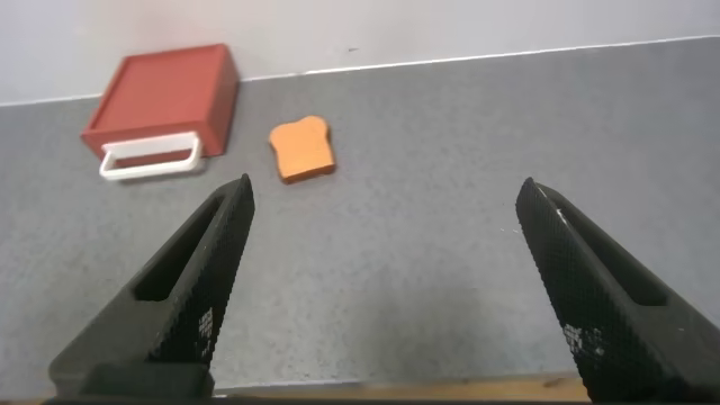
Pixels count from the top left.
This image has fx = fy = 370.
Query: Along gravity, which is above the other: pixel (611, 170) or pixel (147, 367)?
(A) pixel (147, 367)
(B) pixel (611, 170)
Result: A
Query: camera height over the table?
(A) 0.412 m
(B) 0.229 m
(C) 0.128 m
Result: A
